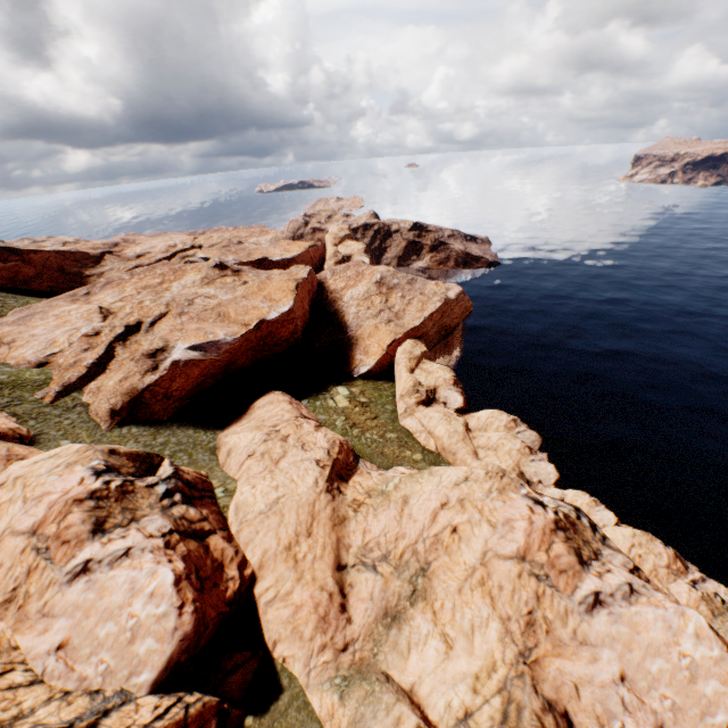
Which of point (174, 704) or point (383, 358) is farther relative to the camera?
point (383, 358)

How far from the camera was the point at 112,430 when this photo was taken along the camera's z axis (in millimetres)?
32125

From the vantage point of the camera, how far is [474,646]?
1775 cm

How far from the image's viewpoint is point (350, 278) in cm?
6525

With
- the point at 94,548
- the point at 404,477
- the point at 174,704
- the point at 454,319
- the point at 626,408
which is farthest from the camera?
the point at 454,319

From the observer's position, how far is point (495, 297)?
70062mm

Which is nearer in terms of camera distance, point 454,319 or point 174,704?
point 174,704

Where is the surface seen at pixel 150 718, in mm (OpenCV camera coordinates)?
(-8162, 13560, 13930)

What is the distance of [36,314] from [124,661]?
48.3m

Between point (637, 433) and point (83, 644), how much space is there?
155ft

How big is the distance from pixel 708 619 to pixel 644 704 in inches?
352

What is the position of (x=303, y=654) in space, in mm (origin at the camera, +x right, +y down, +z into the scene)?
(-3022, 14434, 18078)

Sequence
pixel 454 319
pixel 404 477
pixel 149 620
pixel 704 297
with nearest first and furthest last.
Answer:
pixel 149 620 < pixel 404 477 < pixel 454 319 < pixel 704 297

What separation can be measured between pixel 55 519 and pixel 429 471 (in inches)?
861

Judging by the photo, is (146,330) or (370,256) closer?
(146,330)

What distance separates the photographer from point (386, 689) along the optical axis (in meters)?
15.9

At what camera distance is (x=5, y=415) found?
30.7 metres

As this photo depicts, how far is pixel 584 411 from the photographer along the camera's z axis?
41.9 m

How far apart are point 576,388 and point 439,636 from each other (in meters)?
36.9

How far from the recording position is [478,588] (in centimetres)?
1952

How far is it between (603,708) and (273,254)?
77011 millimetres

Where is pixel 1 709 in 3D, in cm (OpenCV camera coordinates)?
(-1314, 1252, 1320)

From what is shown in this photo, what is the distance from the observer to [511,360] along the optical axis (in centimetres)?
5169
